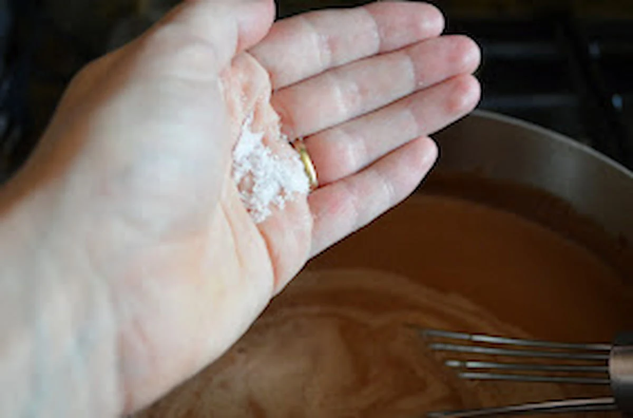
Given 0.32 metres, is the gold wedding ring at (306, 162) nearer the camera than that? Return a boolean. False
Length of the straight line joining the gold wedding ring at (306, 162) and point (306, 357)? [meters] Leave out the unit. 0.09
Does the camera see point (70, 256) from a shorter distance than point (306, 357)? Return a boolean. True
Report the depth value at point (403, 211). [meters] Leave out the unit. 0.48
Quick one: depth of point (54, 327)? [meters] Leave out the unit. 0.33
